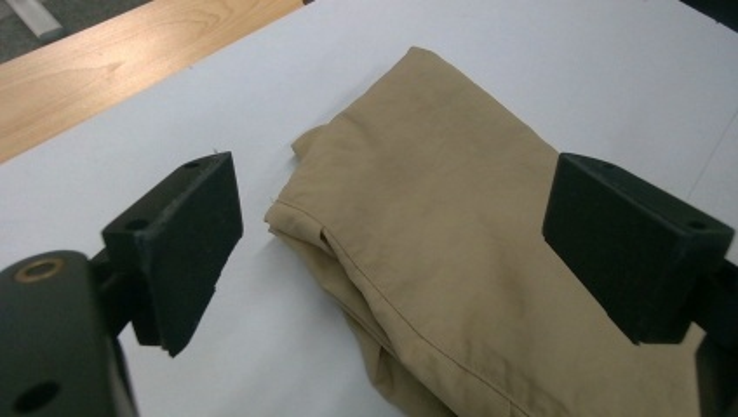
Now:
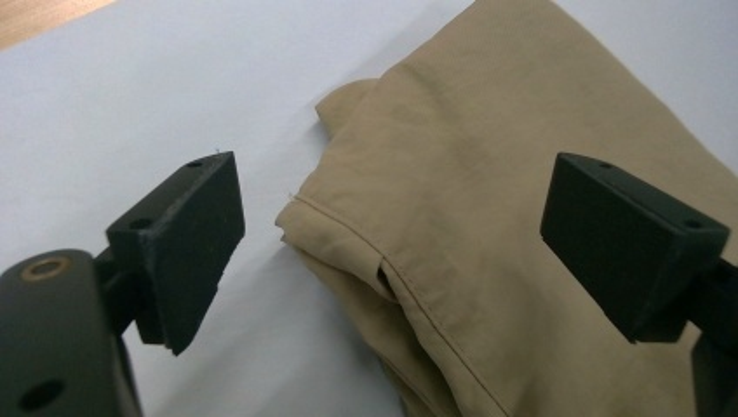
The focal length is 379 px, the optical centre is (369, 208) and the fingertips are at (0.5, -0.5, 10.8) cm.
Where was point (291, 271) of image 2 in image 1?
[276, 255]
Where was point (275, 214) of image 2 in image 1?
[264, 214]
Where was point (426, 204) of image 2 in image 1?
[355, 198]
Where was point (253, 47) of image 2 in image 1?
[249, 107]
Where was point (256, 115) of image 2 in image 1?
[253, 153]
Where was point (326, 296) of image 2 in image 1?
[301, 271]
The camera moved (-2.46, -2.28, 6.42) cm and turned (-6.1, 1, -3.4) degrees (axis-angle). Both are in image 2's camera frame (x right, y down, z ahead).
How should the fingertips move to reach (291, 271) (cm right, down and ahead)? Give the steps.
In image 1: (276, 255)
Lens distortion: small
Corrected for the turn = (276, 255) rotated by (6.1, -1, 3.4) degrees = (268, 209)
Parallax in y = 209 - 271 = -62 px
Pixels from centre = 209 - 208 = 1 px
Depth = (focal length * move down - pixels from centre * move ahead) / parallax = (379 * (-2.28) - 1 * 6.42) / (-62) = (-864.12 - 6.42) / (-62) = -870.54 / (-62) = 14.0 cm
Right of the camera = (x - centre x) * depth / focal length = (291 - 369) * 14.0 / 379 = -2.9 cm
Down from the camera = (y - centre y) * depth / focal length = (271 - 208) * 14.0 / 379 = 2.3 cm
From the fingertips = (right, down, depth) - fingertips = (-2.9, 2.3, 14.0) - (0.5, -0.5, 10.8) = (-3.4, 2.8, 3.2) cm
Between the fingers? no
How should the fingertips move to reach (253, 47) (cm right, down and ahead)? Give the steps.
In image 1: (249, 107)
Lens distortion: small
Corrected for the turn = (249, 107) rotated by (6.1, -1, 3.4) degrees = (245, 54)
Parallax in x = 245 - 253 = -8 px, too small to triangulate
Estimated depth ≈ 16.9 cm
Right of the camera = (x - centre x) * depth / focal length = (253 - 369) * 16.9 / 379 = -5.2 cm
Down from the camera = (y - centre y) * depth / focal length = (47 - 208) * 16.9 / 379 = -7.2 cm
From the fingertips = (right, down, depth) - fingertips = (-5.2, -7.2, 16.9) - (0.5, -0.5, 10.8) = (-5.7, -6.7, 6.1) cm
Between the fingers? no
